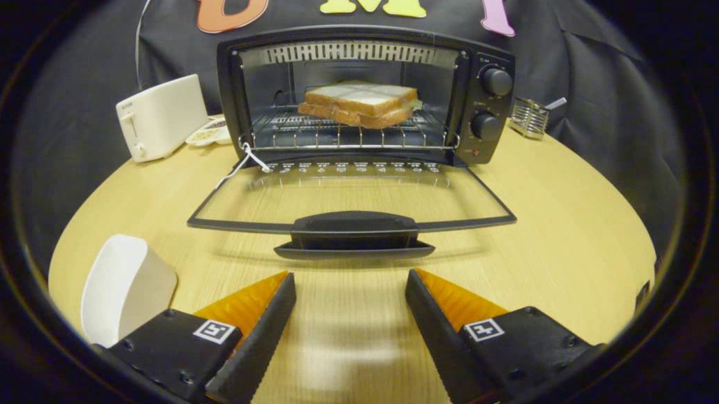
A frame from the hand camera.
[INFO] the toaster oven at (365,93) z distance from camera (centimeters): 22.1
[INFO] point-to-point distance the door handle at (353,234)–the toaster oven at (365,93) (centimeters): 17.8
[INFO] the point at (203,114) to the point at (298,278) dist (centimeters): 49.0
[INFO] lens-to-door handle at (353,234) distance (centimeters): 13.6
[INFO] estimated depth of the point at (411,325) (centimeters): 12.4
